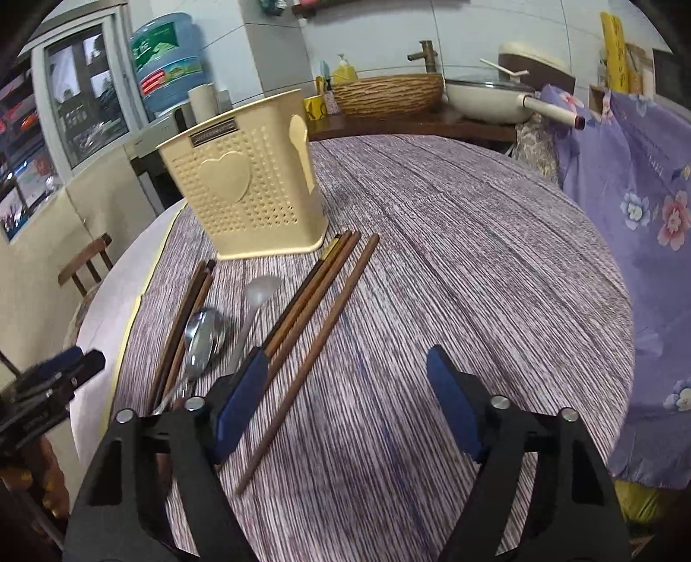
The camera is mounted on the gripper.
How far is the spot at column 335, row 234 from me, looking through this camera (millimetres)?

about 281 mm

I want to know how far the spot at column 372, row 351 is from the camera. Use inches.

about 6.8 in

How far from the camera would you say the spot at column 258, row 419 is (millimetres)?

about 147 mm

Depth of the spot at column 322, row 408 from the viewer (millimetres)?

about 148 mm

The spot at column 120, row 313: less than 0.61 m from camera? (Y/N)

Y

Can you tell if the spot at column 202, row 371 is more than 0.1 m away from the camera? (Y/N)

Y

